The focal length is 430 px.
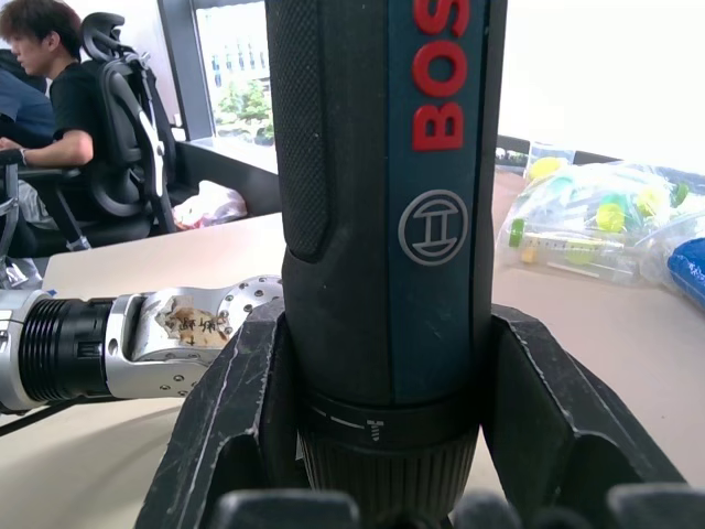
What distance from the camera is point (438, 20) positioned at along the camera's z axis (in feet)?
0.19

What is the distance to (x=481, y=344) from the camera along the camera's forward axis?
76mm

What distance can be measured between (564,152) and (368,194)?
27.92 inches

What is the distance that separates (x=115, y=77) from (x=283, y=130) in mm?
1488

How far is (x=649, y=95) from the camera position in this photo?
2.255 ft

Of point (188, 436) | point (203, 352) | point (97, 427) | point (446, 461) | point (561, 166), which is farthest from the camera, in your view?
point (561, 166)

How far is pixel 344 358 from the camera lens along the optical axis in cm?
7.1

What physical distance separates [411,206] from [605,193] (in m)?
0.52

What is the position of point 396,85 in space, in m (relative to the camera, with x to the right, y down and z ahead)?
(0.006, -0.024, 0.058)

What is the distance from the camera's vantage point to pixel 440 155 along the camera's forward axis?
0.06 meters

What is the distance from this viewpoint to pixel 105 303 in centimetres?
23.5

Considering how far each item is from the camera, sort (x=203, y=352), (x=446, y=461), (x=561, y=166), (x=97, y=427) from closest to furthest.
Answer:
(x=446, y=461)
(x=203, y=352)
(x=97, y=427)
(x=561, y=166)

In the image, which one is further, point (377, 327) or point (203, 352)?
point (203, 352)

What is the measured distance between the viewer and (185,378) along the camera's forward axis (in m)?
0.23

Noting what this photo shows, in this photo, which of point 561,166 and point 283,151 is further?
point 561,166

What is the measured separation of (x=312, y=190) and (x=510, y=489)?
0.06m

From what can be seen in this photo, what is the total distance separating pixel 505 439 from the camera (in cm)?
7.4

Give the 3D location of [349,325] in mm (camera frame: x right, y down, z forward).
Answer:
(-1, 10, 69)

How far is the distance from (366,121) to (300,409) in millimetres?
53

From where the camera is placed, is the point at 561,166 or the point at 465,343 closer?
the point at 465,343

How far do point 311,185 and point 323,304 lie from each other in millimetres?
19

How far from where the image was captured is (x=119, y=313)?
0.23 meters

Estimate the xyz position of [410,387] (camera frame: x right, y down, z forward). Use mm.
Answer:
(9, 21, 72)
